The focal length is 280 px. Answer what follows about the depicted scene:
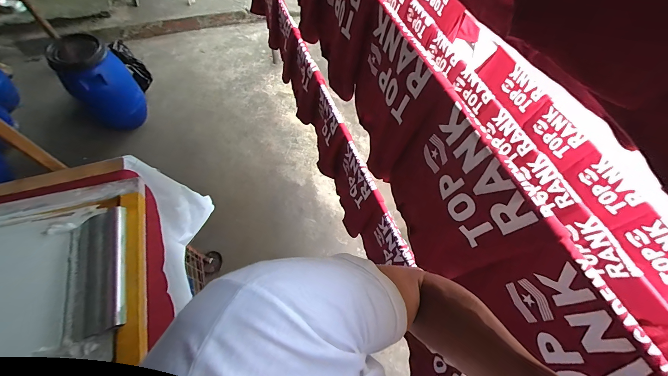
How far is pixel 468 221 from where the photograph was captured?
0.53m

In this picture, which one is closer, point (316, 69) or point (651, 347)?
point (651, 347)

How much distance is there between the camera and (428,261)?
69.6cm

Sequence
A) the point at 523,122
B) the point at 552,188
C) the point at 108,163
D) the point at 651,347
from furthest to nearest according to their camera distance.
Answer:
the point at 523,122 → the point at 552,188 → the point at 108,163 → the point at 651,347

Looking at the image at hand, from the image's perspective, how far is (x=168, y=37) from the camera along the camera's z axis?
91.31 inches

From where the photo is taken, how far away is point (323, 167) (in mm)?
1428

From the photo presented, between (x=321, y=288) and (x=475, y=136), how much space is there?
407 millimetres

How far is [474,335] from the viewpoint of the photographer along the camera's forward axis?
30.6 cm

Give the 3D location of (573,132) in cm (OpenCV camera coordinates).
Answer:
(120.2, -27.6, 141.0)

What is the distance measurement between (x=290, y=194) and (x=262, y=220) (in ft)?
0.79

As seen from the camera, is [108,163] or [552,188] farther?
[552,188]

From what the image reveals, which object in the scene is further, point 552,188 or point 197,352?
point 552,188

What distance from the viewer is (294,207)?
5.832 ft

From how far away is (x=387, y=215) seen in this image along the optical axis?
97.7 centimetres

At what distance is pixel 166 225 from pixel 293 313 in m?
0.99

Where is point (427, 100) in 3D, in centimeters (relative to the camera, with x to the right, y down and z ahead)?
(18.9, -17.9, 57.3)

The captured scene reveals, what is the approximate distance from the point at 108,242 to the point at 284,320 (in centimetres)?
63.9

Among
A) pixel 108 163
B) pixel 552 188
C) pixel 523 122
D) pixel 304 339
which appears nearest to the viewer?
pixel 304 339

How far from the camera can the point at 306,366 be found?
172 millimetres

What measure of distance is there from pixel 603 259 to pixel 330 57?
1.32 meters

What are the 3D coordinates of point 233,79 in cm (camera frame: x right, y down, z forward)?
(-81.1, -87.4, 227.4)

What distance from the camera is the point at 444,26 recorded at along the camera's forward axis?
1.95 metres

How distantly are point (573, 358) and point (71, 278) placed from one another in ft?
3.09
